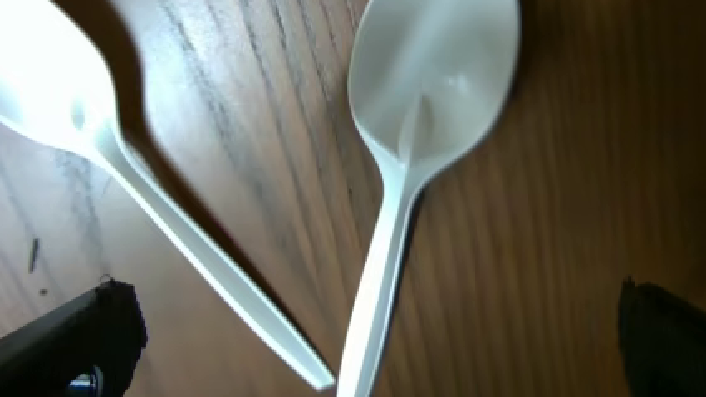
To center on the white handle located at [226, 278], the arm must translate left.
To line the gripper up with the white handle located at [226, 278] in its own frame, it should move 0.046 m to the left and 0.045 m down.
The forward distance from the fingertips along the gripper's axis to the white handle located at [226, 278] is 0.058 m.
